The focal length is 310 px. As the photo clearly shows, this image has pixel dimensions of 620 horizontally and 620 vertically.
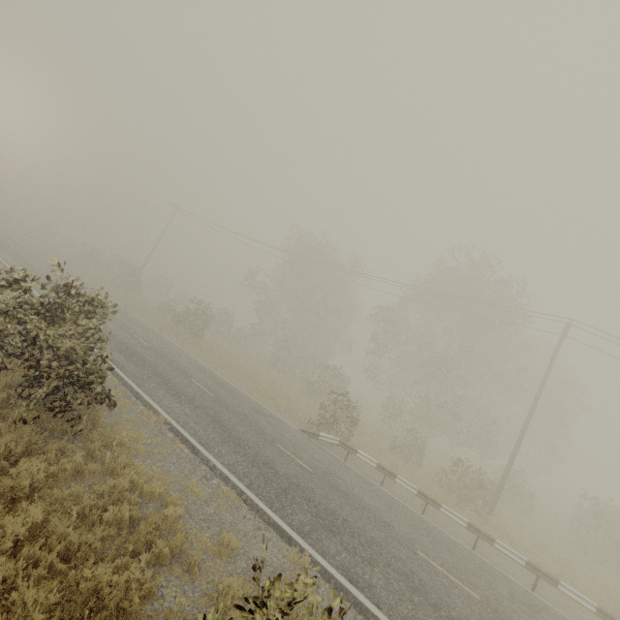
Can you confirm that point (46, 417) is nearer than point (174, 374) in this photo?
Yes

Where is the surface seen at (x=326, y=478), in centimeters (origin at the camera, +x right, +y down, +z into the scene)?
(63, 628, 1158)

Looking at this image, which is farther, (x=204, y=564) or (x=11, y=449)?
(x=11, y=449)

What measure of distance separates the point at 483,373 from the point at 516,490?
10.2 meters

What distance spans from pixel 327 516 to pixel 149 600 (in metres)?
5.38

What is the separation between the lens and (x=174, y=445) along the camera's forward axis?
9.39 meters

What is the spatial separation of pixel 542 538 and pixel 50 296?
24142mm

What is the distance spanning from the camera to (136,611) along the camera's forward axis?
15.3 ft

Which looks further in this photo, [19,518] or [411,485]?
[411,485]

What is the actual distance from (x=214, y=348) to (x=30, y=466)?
21.8 m

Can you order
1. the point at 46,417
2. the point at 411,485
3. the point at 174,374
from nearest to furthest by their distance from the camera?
the point at 46,417, the point at 411,485, the point at 174,374

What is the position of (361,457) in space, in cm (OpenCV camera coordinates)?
(245, 698, 1464)

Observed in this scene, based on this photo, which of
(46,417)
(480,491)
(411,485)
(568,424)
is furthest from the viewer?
(568,424)

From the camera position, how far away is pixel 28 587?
4.40 m

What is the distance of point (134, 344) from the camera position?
16672 millimetres

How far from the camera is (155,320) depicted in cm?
2706

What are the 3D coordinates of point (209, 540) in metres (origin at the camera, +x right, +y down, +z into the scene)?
(-2.10, 4.82, 6.50)

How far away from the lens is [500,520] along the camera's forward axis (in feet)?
56.9

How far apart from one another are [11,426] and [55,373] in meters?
1.68

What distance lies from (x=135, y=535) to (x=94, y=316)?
525cm
